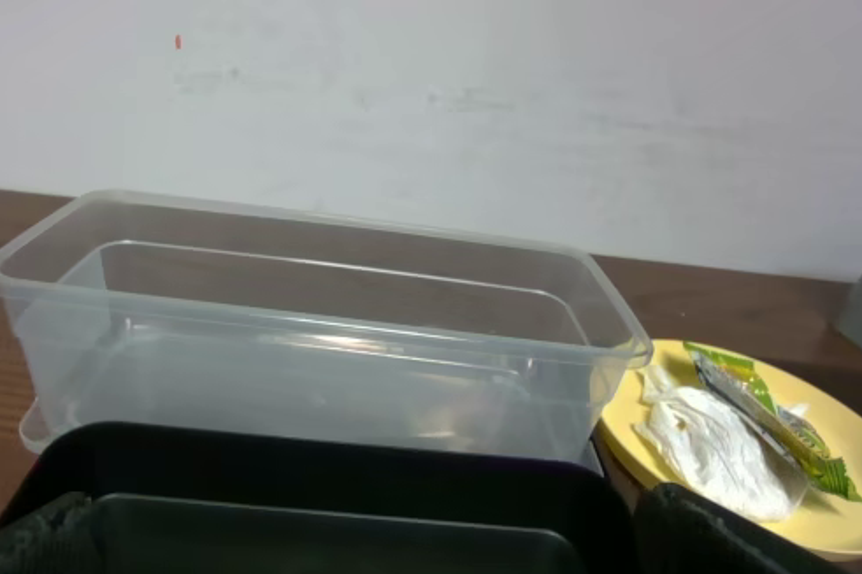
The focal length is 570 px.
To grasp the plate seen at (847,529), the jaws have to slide right.
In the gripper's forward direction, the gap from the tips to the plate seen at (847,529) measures 15.8cm.
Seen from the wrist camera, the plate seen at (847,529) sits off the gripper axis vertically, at 17.0cm down.
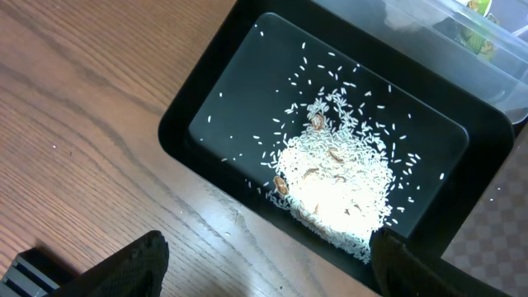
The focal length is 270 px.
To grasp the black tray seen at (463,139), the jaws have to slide right.
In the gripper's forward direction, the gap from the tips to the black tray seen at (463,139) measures 17.1cm.
